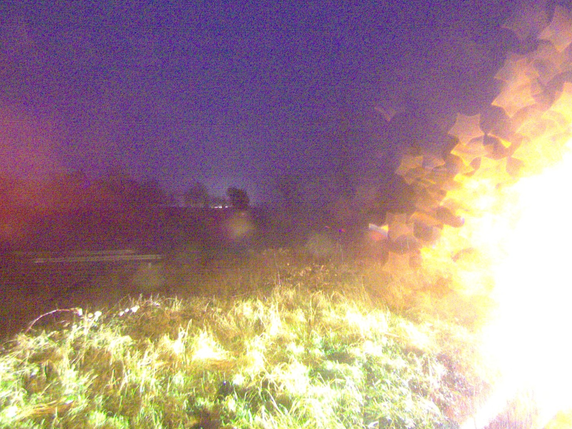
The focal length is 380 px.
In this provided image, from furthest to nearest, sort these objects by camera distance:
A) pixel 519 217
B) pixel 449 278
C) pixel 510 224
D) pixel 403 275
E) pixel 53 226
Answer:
pixel 53 226 → pixel 519 217 → pixel 510 224 → pixel 403 275 → pixel 449 278

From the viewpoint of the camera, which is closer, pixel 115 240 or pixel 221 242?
pixel 221 242

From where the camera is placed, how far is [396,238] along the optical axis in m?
59.5

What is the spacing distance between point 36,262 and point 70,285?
9.39 feet

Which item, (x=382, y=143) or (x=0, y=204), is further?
(x=0, y=204)

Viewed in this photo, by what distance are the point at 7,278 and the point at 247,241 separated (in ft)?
109

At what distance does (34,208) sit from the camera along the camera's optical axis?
73730 millimetres

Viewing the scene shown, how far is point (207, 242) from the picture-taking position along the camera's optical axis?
51.7 metres

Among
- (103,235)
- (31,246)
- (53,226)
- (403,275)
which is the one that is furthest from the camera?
(53,226)

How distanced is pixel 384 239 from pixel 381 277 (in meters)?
50.7

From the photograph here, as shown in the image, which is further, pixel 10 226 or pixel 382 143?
pixel 10 226

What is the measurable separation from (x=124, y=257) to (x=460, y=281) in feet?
83.4

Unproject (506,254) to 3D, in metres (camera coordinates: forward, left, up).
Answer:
(13.70, -7.74, -1.34)

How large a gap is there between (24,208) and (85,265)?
59.0m

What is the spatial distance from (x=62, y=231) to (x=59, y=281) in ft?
174

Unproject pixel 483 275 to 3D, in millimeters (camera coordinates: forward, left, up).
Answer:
(8348, -4234, -1259)

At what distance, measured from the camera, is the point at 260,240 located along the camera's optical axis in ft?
184

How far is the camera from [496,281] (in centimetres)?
763

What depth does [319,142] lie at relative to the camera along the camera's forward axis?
8.08 feet

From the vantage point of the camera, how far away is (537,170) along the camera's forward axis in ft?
87.1

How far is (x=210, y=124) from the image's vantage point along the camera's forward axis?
191cm

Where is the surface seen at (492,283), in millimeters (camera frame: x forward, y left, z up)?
(7335, -3891, -1252)

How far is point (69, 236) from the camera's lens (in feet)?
206
